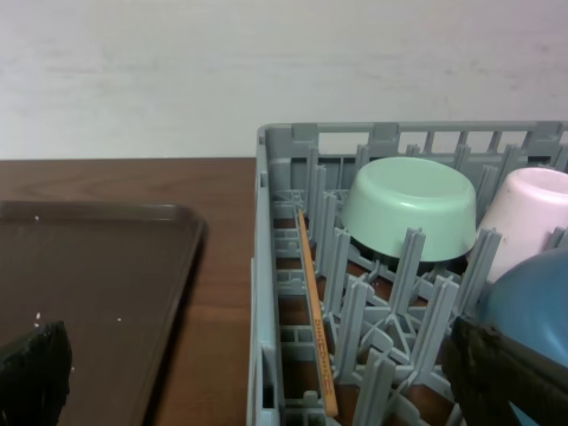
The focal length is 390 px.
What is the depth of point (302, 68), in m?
0.552
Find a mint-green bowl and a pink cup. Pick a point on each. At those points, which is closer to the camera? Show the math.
Mint-green bowl: at (411, 193), depth ≈ 30.5 cm
Pink cup: at (544, 199), depth ≈ 27.6 cm
Depths: 27.6 < 30.5
Answer: pink cup
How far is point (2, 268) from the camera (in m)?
0.386
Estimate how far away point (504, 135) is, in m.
0.462
